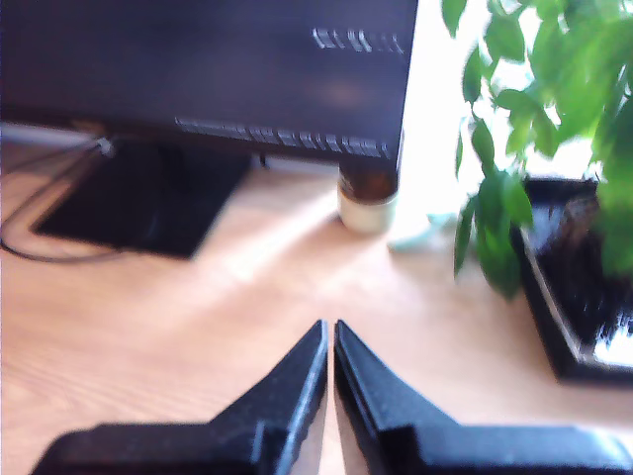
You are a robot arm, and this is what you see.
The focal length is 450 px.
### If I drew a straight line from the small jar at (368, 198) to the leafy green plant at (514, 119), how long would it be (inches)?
5.6 inches

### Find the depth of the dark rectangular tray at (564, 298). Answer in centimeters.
36.5 centimeters

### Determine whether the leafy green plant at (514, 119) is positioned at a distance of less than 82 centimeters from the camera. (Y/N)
Y

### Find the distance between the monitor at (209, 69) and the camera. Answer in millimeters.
349 millimeters

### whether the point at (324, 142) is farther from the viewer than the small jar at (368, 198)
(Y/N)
N

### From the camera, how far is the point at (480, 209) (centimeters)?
38.8 centimeters

